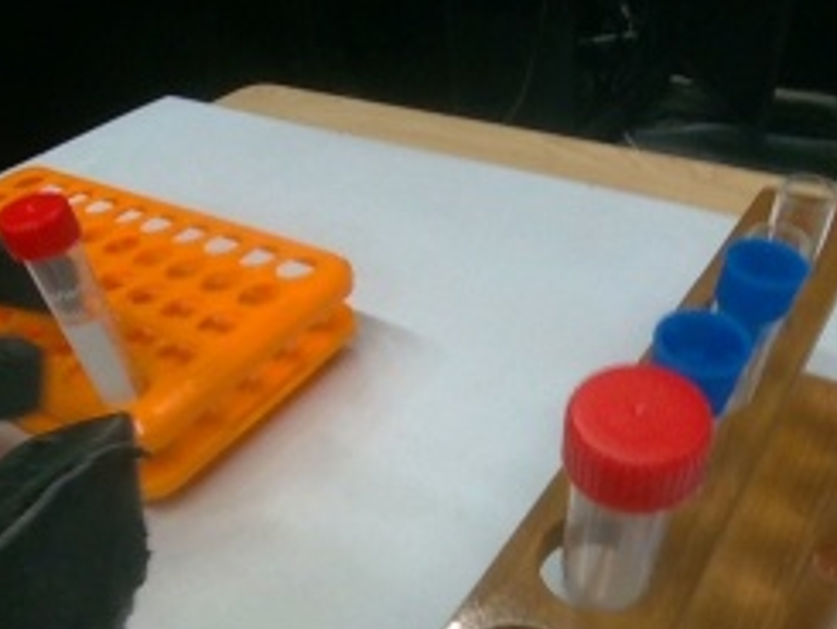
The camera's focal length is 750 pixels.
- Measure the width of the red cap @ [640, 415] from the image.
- Maybe 0.019 m.
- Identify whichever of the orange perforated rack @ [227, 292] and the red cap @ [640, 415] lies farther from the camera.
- Looks like the orange perforated rack.
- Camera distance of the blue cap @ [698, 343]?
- 0.127 m from the camera.
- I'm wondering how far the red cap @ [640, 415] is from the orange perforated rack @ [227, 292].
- Just about 0.227 m.
